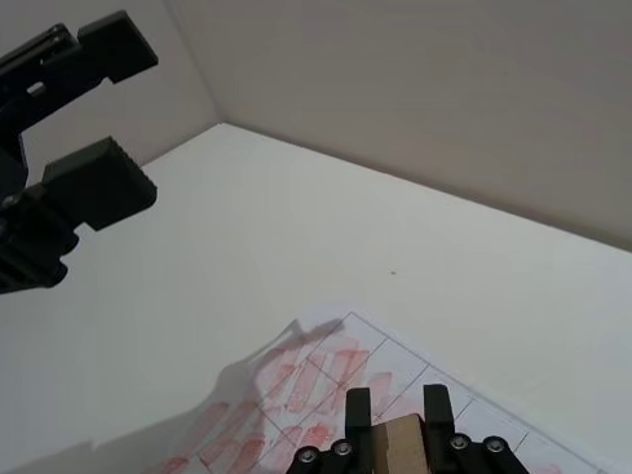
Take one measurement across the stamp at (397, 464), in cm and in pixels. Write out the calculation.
True span ≈ 1.5 cm
Endpoints: (375, 469), (427, 458)
Span in pixels = √((427 − 375)² + (469 − 458)²) = 53 px
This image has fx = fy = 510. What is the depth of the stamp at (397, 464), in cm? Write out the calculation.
Depth = focal length × true span / span in pixels = 510 × 1.5 / 53 = 14.4 cm
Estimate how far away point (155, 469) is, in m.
0.279
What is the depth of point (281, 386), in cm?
28.8
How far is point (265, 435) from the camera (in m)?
0.267
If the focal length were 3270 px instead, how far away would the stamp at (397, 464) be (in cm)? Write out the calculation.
Depth = focal length × true span / span in pixels = 3270 × 1.5 / 53 = 92.5 cm
